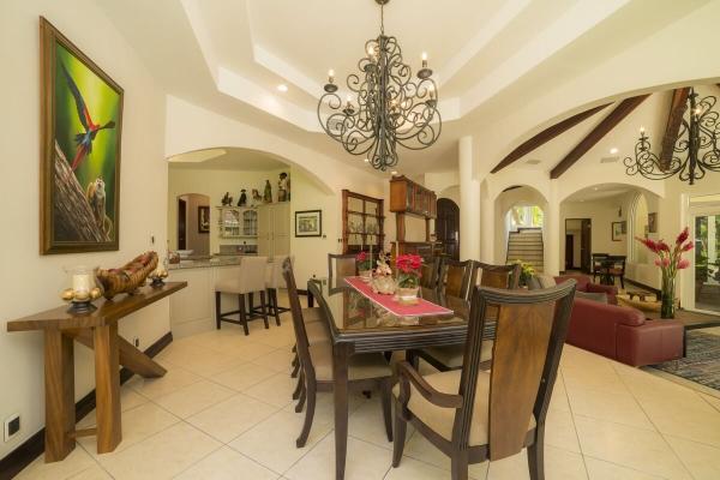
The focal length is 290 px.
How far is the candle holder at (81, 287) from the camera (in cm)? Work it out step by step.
Endpoints: (81, 267), (81, 313)
Actual size ≈ 23.9 cm
Size in the image = 313 - 267 = 46 px
Depth = focal length × actual size / size in the image = 290 × 23.9 / 46 = 150.7 cm
